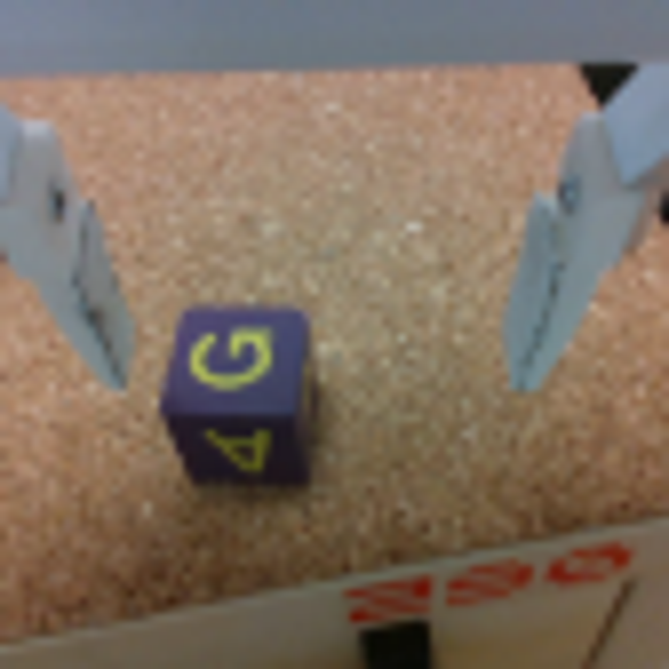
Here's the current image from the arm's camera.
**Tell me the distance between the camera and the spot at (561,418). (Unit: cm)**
23.5 cm.

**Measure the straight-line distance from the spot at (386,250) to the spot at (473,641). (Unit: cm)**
That's roughly 13.2 cm.

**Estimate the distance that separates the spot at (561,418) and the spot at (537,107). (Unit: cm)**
Somewhere around 13.9 cm.

